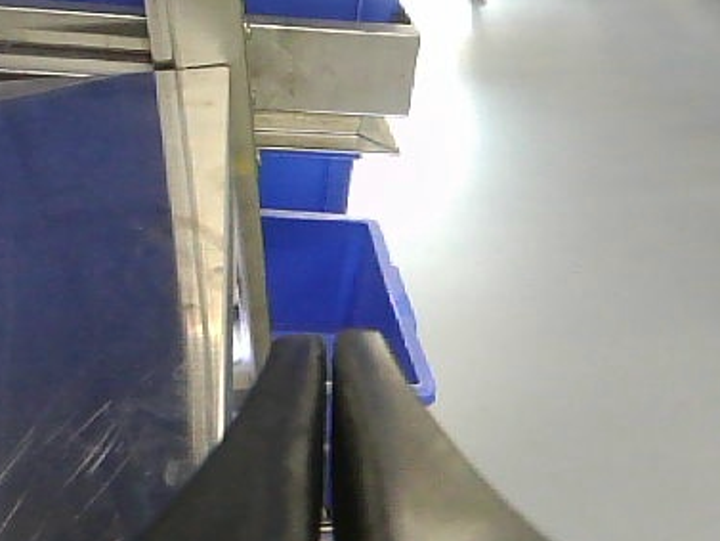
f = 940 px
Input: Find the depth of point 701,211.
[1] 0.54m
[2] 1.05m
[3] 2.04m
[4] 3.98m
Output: 3
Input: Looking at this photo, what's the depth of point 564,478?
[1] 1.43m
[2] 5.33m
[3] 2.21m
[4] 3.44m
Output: 1
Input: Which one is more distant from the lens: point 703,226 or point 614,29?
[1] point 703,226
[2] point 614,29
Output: 2
